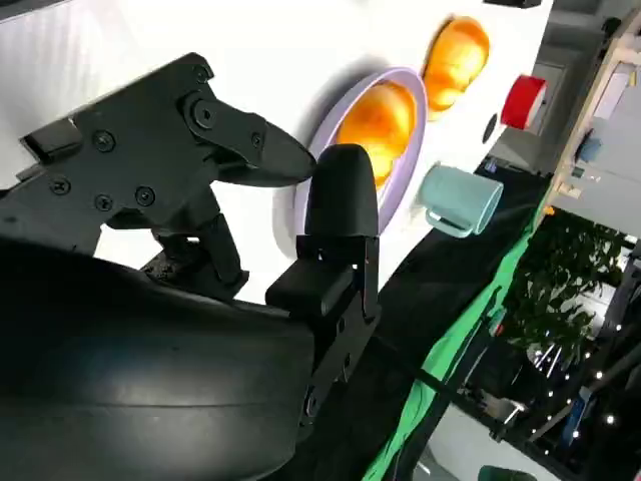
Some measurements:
Euclidean the plate at pixel column 391, row 75–the mug at pixel column 460, row 198 - 10 in.
how much farther the spot at column 438, row 414 is than the mug at pixel column 460, row 198 - 29 in.
more remote of the spot at column 512, row 311 and the plate at pixel column 391, row 75 - The spot at column 512, row 311.
the spot at column 117, row 57 z distance from camera - 7 in.
distance from camera to the spot at column 463, row 223 - 21 in.
depth of the spot at column 617, row 310 - 166 in.
farther target (the spot at column 156, row 169, the spot at column 41, row 47) - The spot at column 41, row 47.
